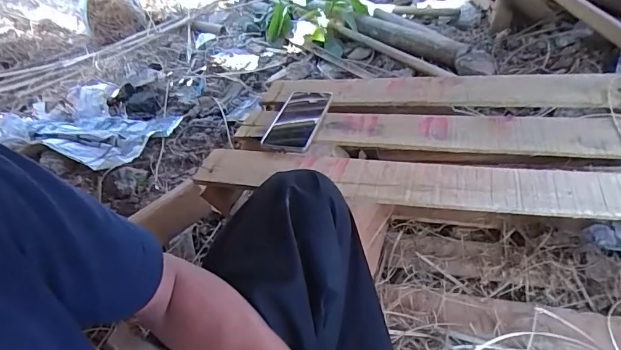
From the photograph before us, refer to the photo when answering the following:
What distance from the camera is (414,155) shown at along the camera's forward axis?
1.961ft

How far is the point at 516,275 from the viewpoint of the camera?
0.74 meters

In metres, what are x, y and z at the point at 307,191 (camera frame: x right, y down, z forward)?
(-0.003, 0.018, 0.455)

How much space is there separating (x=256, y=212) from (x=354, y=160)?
197 mm

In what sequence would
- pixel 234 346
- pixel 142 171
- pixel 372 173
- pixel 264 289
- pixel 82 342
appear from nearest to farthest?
pixel 82 342, pixel 234 346, pixel 264 289, pixel 372 173, pixel 142 171

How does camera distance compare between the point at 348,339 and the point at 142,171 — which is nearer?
the point at 348,339

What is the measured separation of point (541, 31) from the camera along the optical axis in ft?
4.45

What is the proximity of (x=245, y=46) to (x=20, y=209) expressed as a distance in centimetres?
145.7

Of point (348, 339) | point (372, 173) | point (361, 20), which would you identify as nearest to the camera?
point (348, 339)

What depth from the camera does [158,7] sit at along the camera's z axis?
171.3 centimetres

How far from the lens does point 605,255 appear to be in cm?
73.7

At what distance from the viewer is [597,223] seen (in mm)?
763

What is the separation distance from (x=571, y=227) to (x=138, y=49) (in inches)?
59.03

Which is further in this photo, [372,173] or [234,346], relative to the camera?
[372,173]

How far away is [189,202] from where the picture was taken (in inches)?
34.79

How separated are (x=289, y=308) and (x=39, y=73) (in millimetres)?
1503

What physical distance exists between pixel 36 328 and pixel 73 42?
1.75 m

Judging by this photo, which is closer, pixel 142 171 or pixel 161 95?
pixel 142 171

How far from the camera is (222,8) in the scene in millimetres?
1803

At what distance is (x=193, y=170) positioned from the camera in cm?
108.6

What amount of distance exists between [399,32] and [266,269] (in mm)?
1230

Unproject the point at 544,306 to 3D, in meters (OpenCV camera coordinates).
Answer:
(0.389, 0.218, 0.704)

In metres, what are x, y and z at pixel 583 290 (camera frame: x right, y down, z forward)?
(0.454, 0.192, 0.704)
